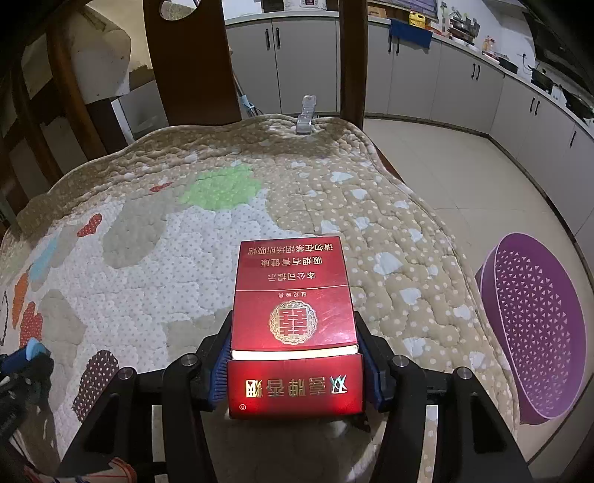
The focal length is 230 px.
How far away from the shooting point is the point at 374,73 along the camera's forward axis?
1.014m

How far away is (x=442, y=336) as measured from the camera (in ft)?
0.337

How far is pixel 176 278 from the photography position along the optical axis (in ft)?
0.474

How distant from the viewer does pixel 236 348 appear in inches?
3.54

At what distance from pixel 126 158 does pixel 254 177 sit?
19.5cm

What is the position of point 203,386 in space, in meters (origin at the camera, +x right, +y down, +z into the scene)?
(-0.031, 0.045, 0.065)

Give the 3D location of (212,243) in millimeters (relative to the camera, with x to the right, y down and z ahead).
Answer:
(-58, -9, 161)

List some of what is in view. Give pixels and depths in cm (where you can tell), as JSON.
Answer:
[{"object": "clear clip", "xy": [306, 119]}, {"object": "red cigarette box", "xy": [293, 297], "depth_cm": 10.4}, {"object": "purple perforated basket", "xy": [538, 327]}]

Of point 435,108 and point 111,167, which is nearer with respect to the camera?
point 111,167

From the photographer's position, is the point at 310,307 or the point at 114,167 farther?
the point at 114,167

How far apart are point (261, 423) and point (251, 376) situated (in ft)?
0.109

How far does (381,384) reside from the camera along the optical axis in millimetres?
67

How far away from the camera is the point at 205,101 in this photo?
0.686 feet

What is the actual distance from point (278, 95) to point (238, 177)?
4.268ft

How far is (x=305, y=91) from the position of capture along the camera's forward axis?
1.138m

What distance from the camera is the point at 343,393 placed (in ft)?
0.251

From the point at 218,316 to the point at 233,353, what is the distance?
0.136ft

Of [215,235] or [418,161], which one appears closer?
[215,235]
